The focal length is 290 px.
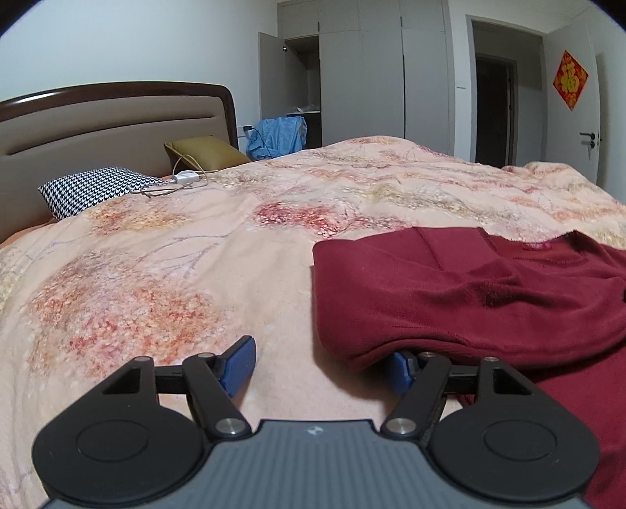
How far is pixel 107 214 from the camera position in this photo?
454 millimetres

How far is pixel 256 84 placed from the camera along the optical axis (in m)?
2.281

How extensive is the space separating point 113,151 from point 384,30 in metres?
2.568

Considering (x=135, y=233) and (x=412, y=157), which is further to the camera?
(x=412, y=157)

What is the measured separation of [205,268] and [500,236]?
361 mm

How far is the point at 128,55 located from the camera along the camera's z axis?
109.0 centimetres

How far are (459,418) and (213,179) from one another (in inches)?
29.85

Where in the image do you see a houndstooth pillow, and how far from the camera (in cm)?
(94,190), 70.7 cm

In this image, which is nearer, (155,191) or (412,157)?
(155,191)

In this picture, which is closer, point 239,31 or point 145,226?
point 145,226

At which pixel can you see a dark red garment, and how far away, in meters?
(470,298), 0.164 meters

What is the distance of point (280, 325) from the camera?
0.626 ft

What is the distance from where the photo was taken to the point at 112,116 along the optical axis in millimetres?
980

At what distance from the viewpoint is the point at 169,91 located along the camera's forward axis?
1.285m

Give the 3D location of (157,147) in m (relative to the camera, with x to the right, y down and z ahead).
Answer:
(-0.841, -0.654, 1.265)

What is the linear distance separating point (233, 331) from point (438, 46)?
3011mm

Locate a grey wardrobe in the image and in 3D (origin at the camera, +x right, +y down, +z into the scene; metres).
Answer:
(364, 78), at (0.459, -1.845, 2.327)

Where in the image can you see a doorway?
(495,110)

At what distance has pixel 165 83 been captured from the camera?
48.67 inches

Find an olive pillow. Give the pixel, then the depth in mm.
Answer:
(204,153), 1356 mm

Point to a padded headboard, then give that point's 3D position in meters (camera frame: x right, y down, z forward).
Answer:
[98,129], at (-0.997, -0.645, 0.928)

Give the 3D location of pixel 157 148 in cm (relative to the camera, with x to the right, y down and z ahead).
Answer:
(-84.2, -64.6, 127.0)

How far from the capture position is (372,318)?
14.4 cm
